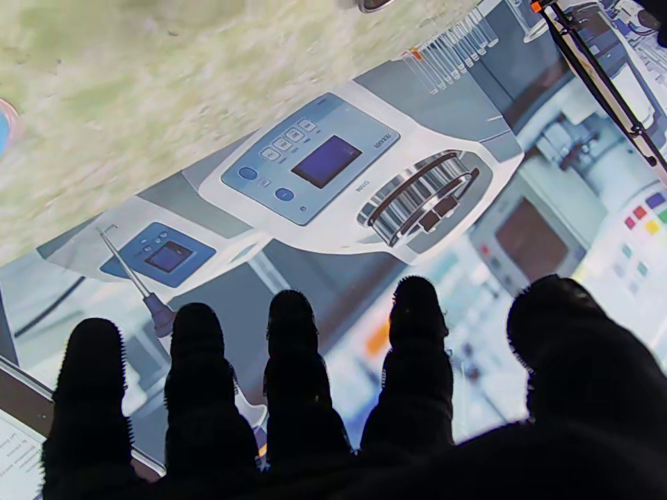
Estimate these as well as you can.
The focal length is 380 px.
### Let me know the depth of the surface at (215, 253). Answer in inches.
around 22.6 inches

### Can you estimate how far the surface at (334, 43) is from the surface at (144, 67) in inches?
around 12.1 inches

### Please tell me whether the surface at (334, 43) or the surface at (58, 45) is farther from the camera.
the surface at (334, 43)

